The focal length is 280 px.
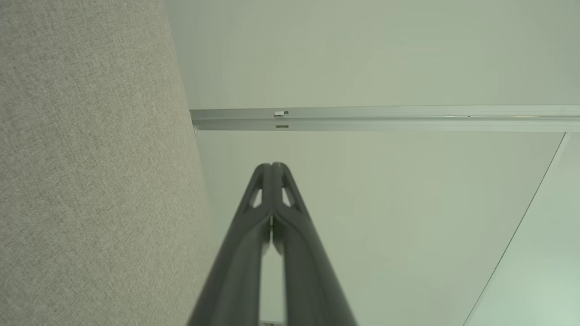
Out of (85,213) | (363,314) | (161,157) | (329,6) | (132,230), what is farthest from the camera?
(363,314)

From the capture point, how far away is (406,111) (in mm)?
651

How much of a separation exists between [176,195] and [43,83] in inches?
7.56

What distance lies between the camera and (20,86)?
12.9 cm

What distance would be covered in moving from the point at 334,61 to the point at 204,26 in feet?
0.923

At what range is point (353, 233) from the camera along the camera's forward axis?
0.864 meters

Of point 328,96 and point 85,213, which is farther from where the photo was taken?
point 328,96

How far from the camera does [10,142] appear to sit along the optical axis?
4.90 inches

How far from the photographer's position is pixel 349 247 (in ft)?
2.941

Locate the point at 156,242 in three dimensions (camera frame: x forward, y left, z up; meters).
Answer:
(0.271, 0.136, -0.081)

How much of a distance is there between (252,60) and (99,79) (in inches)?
17.27

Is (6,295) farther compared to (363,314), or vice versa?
(363,314)

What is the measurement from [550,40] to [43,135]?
806 millimetres

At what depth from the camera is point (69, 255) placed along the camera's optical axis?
0.163 meters

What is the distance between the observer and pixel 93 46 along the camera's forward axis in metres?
0.181

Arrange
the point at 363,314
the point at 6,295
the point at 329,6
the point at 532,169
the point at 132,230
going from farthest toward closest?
the point at 363,314 > the point at 532,169 > the point at 329,6 > the point at 132,230 > the point at 6,295

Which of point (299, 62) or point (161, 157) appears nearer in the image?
point (161, 157)

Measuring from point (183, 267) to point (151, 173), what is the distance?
14.0cm

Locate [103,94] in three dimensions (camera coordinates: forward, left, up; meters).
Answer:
(0.191, 0.139, 0.052)

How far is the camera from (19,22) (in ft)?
0.412

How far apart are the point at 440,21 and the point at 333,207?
0.507 m

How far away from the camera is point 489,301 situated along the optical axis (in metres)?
1.038

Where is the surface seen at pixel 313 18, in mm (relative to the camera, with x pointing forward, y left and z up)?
(543, -46, 285)
